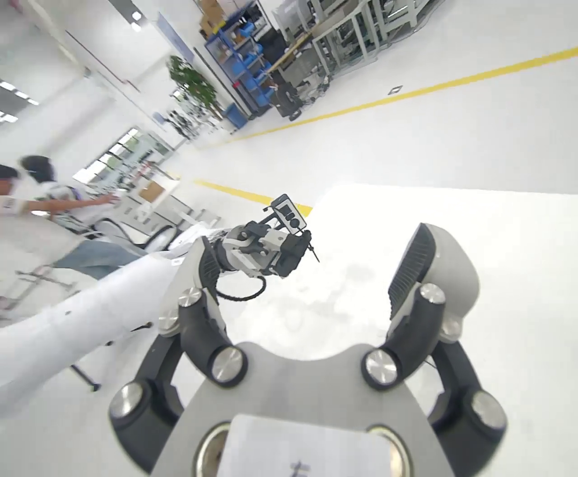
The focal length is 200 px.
camera-to-point (312, 22) minus camera-to-point (419, 353)? I need it in feet. ~10.6 ft
Is point (456, 66) nearer than 5 ft to the camera or not? no
How far from the camera would you say point (402, 43) is? I need it in feet. ~9.2 ft
need distance point (312, 22) to point (490, 147)
I need it in feet. ~12.1 ft
